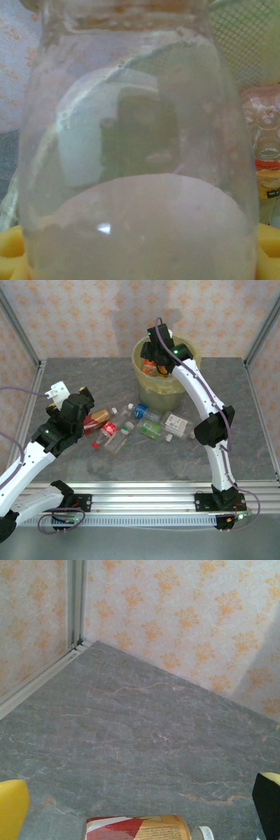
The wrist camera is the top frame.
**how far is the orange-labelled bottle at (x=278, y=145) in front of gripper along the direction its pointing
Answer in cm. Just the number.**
6.7

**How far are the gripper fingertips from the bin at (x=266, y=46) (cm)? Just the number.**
11.5

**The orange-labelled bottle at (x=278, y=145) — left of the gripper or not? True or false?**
False.

